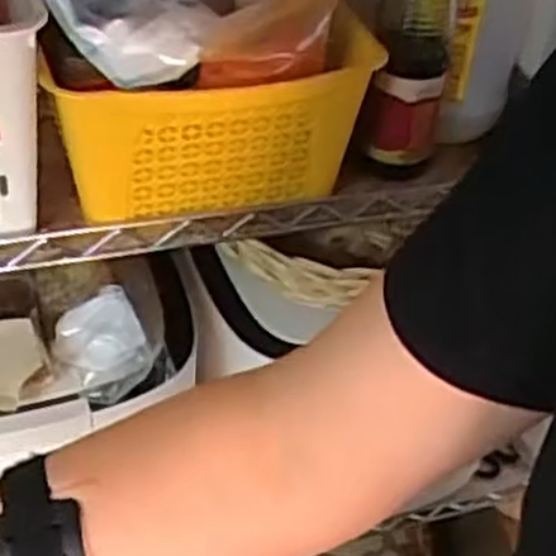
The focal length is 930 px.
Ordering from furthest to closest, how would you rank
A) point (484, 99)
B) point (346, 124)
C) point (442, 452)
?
point (484, 99)
point (346, 124)
point (442, 452)

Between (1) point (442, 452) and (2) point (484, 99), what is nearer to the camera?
(1) point (442, 452)

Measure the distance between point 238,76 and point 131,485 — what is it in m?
0.231

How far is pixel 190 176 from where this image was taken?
52.7 cm

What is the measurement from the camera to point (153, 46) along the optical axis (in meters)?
0.473

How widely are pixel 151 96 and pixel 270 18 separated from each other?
8.1 cm

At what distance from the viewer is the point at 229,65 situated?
0.503 m

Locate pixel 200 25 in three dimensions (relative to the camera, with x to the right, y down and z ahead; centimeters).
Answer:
(-4.0, -13.2, 48.9)

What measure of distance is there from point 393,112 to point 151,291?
0.215m

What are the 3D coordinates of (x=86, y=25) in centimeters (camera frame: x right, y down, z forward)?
(-9.5, -12.5, 46.9)

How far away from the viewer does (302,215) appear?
56.7cm

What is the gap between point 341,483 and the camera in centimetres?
39.0

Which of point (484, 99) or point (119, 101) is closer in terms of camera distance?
point (119, 101)

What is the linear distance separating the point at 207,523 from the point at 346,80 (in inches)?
9.94

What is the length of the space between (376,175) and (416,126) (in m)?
0.042

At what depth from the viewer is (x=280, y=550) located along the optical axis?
41.1 cm

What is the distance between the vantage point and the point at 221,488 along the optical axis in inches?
15.53

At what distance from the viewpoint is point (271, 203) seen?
1.846ft

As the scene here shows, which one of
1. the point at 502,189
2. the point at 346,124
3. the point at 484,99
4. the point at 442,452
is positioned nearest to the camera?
the point at 502,189

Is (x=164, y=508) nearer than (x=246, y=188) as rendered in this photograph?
Yes

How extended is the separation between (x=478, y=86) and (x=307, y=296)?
0.608 feet

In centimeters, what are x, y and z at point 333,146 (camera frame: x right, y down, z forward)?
(3.3, -7.8, 55.0)

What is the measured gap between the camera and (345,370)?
373mm
